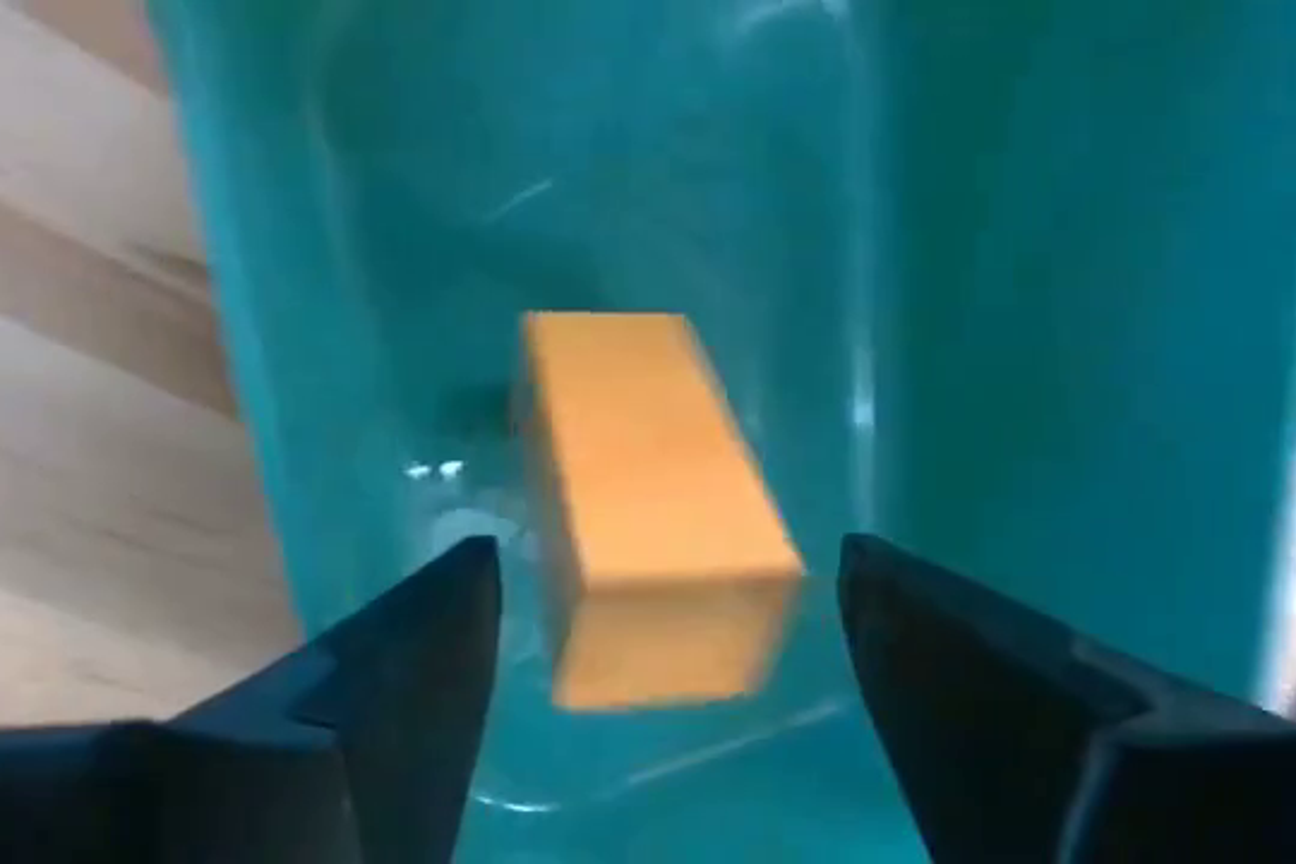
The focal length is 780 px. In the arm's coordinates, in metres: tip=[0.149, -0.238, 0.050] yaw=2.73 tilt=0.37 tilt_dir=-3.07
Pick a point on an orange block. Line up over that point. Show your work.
Orange block: pixel (649, 490)
Spot straight below the gripper: (682, 567)
Error right in the image ≈ -0.007 m
Error up in the image ≈ 0.012 m
Image right, in the arm's axes = (cos(yaw), sin(yaw)) = (cos(2.73), sin(2.73)) = (-0.916, 0.400)
Image up, in the arm's axes = (-sin(yaw), cos(yaw)) = (-0.400, -0.916)
Move = error right * image right + error up * image up = -0.007 * (-0.916, 0.400) + 0.012 * (-0.400, -0.916) = (0.002, -0.014) m
New position = tip + move = (0.149, -0.238) + (0.002, -0.014) = (0.151, -0.252) m
Length of the move = sqrt(0.002^2 + (-0.014)^2) = 0.014 m
Already lined up (within 0.02 m)? 0.014 < 0.02, so yes
